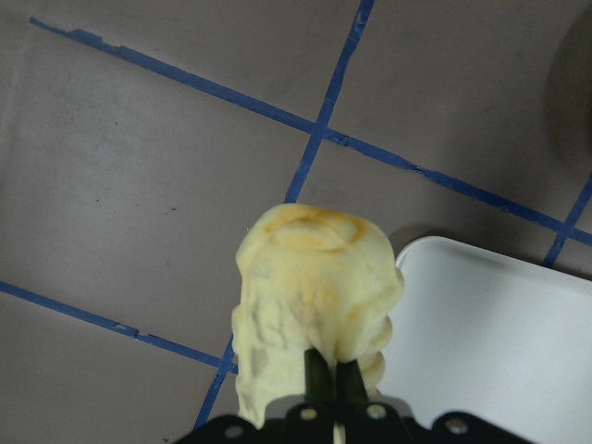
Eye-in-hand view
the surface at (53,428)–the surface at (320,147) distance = 38 cm
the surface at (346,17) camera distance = 34 cm
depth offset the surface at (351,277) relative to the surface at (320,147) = -21 cm
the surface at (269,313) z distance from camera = 16 cm
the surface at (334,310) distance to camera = 15 cm
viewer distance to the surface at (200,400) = 42 cm
